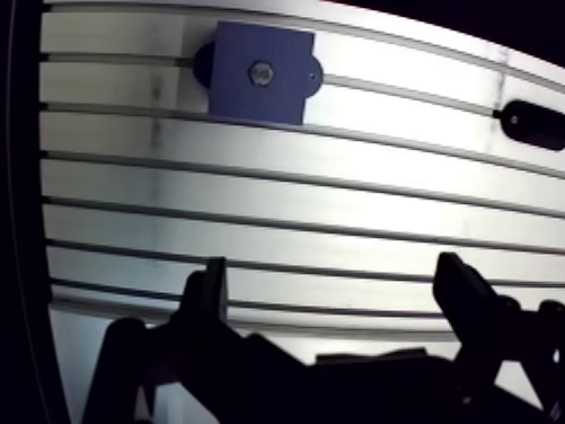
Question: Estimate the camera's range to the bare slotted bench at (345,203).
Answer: 43.3 centimetres

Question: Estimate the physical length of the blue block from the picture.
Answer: 11.9 centimetres

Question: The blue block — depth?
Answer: 32.2 centimetres

